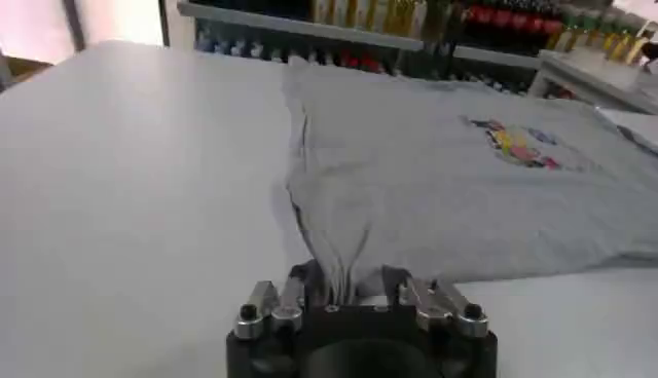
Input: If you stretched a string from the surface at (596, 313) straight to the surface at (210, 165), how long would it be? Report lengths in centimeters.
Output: 33.7 cm
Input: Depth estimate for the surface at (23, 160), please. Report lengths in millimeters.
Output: 284 mm
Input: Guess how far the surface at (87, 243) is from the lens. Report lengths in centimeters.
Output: 23.0 cm
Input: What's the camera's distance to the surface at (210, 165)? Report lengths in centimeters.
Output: 31.9 cm
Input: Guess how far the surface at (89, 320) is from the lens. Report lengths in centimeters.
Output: 19.1 cm
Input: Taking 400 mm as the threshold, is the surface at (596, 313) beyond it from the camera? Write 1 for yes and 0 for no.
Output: 0
